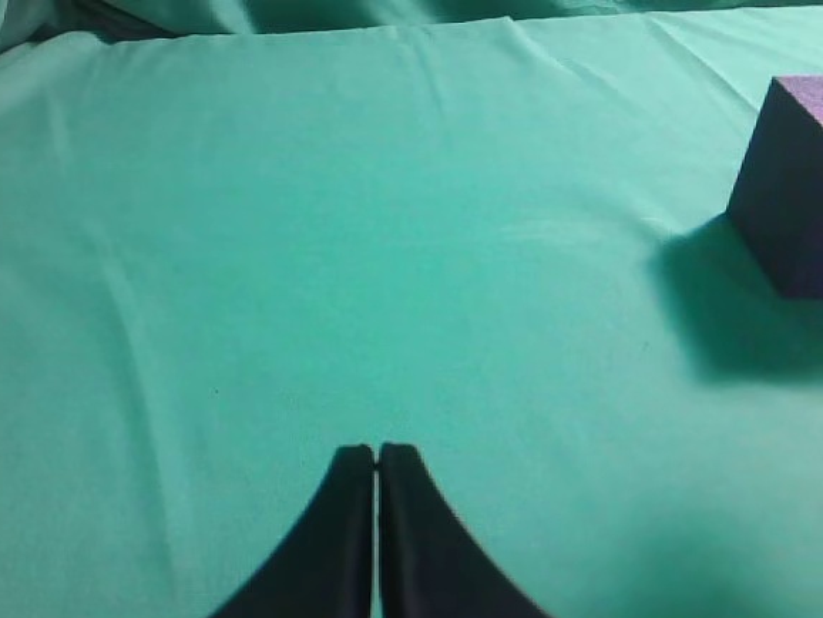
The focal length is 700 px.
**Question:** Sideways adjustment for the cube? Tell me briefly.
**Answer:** Maybe 191 millimeters right.

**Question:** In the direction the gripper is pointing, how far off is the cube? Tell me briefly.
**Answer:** 232 millimeters forward.

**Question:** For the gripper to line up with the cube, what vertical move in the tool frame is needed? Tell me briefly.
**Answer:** Estimate: 11 millimeters up.

